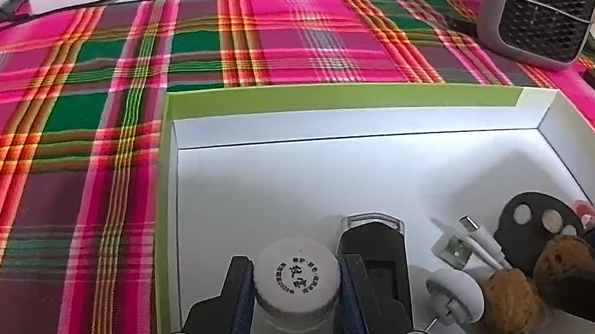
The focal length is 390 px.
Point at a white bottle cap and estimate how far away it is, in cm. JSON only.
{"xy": [295, 270], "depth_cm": 11.4}
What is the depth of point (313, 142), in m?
0.205
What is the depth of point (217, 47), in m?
0.275
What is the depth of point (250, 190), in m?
0.179
